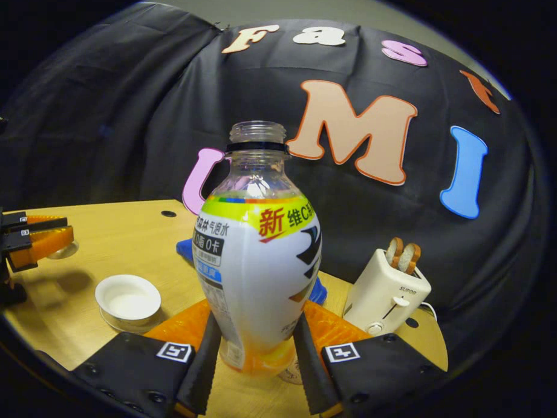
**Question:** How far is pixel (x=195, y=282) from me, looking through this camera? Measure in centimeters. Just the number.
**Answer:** 44.8

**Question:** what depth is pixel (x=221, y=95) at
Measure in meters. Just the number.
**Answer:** 0.716

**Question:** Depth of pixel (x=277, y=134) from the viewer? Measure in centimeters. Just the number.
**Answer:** 9.1

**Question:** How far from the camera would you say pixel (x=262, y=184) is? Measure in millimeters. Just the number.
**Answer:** 84

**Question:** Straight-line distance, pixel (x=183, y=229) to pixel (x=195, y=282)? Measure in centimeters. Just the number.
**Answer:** 33.7

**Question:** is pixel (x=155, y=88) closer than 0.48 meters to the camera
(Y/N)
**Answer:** N

